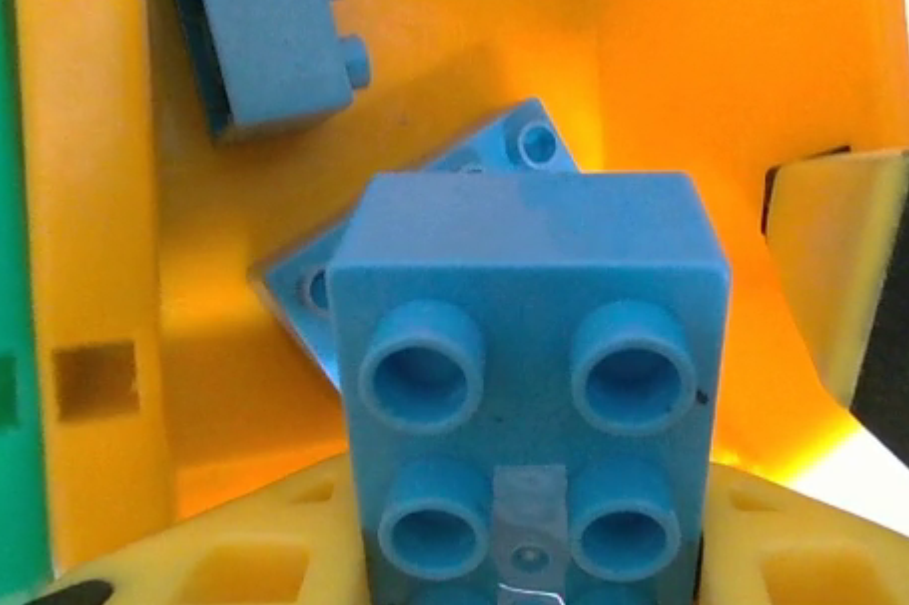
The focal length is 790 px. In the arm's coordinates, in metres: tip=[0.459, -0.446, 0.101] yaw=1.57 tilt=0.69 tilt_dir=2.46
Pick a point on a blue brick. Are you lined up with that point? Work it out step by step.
Blue brick: pixel (532, 310)
Going straight down, the gripper lands at: (534, 502)
Gap right in the picture ≈ -0.016 m
Gap up in the picture ≈ 0.024 m
Picture right, in the arm's axes = (cos(yaw), sin(yaw)) = (cos(1.57), sin(1.57)) = (0.001, 1.000)
Picture up, in the arm's axes = (-sin(yaw), cos(yaw)) = (-1.000, 0.001)
Move = gap right × picture right + gap up × picture up = -0.016 × (0.001, 1.000) + 0.024 × (-1.000, 0.001) = (-0.024, -0.016) m
New position = tip + move = (0.459, -0.446) + (-0.024, -0.016) = (0.435, -0.462) m
Length of the move = √((-0.024)² + (-0.016)²) = 0.029 m
Lined up (within 0.02 m)? 0.029 ≥ 0.02, so no
